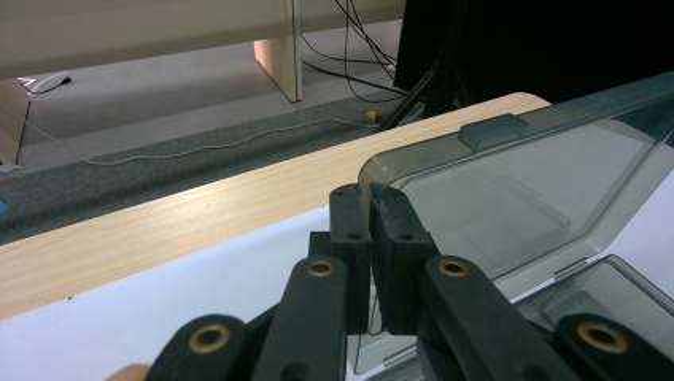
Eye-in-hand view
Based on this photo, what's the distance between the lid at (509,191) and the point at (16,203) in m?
1.54 m
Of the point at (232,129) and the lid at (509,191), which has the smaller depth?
the lid at (509,191)
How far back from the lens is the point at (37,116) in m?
1.55 m
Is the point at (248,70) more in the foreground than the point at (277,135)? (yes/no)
no
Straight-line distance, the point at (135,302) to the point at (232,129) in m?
1.39 m
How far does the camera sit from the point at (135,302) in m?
0.24 m
